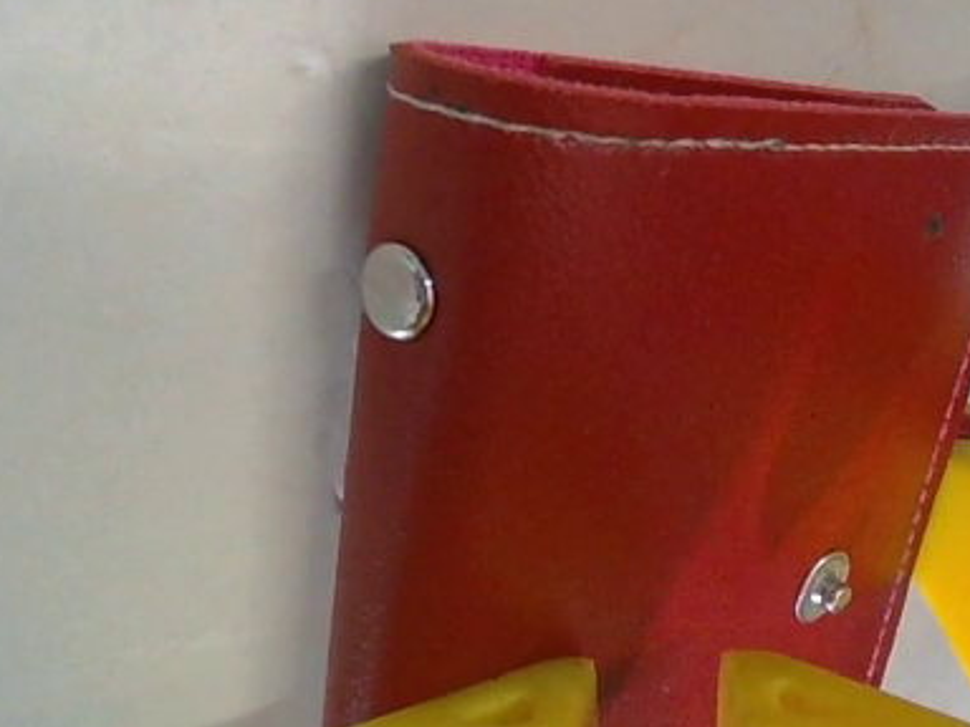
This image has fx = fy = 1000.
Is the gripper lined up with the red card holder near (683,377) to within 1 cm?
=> no
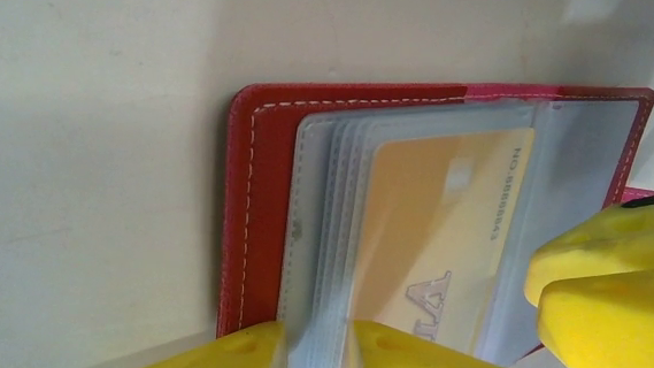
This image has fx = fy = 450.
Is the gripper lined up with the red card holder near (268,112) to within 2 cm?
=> no
